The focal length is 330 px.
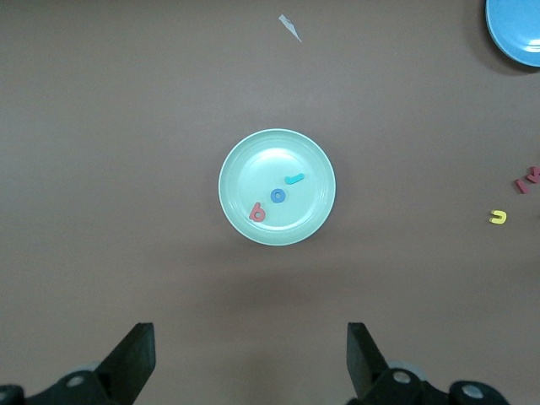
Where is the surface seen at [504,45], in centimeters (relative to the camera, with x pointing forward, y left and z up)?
(52.5, -37.6, 25.9)

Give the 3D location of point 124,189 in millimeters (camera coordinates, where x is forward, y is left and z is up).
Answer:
(579, 264, 30)

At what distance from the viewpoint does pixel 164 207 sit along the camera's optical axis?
0.583m

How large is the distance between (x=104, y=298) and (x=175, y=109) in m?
0.373

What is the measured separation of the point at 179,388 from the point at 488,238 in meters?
0.644

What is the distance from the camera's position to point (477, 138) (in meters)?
0.562

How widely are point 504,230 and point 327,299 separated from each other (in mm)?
341

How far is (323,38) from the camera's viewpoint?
0.542 meters

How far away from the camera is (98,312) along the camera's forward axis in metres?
0.611

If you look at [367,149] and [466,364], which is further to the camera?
[466,364]

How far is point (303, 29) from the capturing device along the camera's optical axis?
54.1 cm

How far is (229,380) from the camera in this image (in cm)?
62.7

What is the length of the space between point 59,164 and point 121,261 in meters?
0.204

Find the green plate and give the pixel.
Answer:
(254, 161)

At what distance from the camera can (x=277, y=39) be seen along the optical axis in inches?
21.37

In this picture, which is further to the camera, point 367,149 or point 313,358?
point 313,358

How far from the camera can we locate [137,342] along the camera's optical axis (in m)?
0.131
